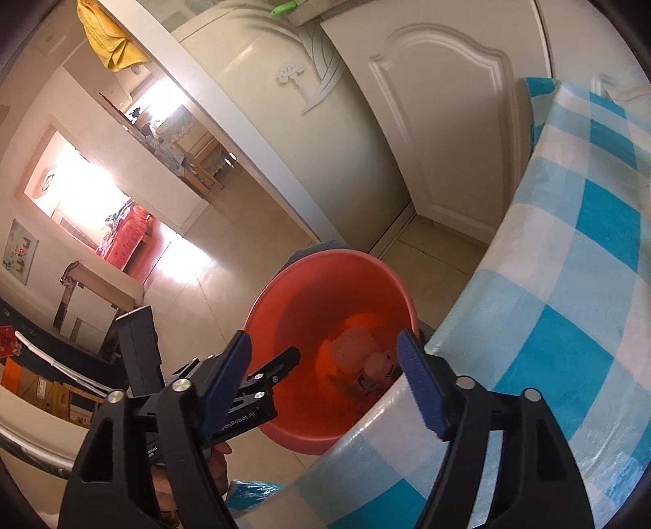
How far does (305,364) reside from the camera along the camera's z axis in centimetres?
39.0

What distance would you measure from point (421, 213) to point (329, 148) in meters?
0.366

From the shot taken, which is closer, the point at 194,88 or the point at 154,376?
the point at 154,376

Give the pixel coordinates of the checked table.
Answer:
(590,285)

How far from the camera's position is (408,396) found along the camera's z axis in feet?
0.360

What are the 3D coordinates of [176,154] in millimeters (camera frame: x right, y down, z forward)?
(-1420, -1085, 1870)

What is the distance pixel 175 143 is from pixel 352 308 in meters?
2.222

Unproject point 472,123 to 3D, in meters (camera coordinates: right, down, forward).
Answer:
(0.258, -0.258, 0.333)

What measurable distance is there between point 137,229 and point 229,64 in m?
4.024

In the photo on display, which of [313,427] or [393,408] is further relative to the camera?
[313,427]

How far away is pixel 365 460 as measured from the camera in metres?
0.101

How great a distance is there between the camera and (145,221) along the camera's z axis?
10.986 feet

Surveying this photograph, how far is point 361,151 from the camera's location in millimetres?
641

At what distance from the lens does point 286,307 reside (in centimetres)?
34.4

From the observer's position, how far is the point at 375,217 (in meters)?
0.799

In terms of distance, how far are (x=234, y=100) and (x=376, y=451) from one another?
0.574m

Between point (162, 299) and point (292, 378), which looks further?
point (162, 299)

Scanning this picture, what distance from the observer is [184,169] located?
2.036 metres
